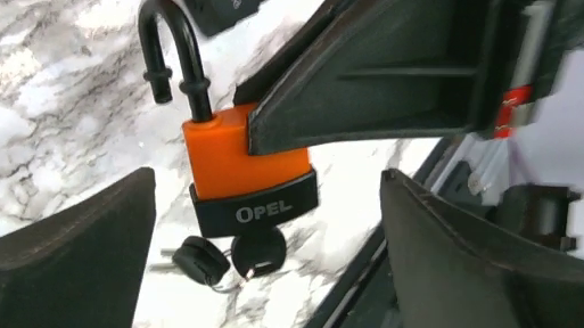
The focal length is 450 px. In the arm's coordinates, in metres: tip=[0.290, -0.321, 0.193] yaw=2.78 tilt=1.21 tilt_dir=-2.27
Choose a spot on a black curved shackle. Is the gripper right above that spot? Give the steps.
Black curved shackle: at (189, 55)
Spot straight below the gripper: (257, 181)
Gap right in the picture ~ -0.029 m
Gap up in the picture ~ 0.038 m
Picture right, in the arm's axes = (cos(yaw), sin(yaw)) = (cos(2.78), sin(2.78)) = (-0.935, 0.354)
Picture up, in the arm's axes = (-sin(yaw), cos(yaw)) = (-0.354, -0.935)
Move = gap right * picture right + gap up * picture up = -0.029 * (-0.935, 0.354) + 0.038 * (-0.354, -0.935) = (0.014, -0.046) m
Goal = tip + move = (0.290, -0.321) + (0.014, -0.046) = (0.304, -0.367) m
Distance to move = sqrt(0.014**2 + (-0.046)**2) = 0.048 m
Lined up (within 0.02 m)? 0.048 >= 0.02, so no
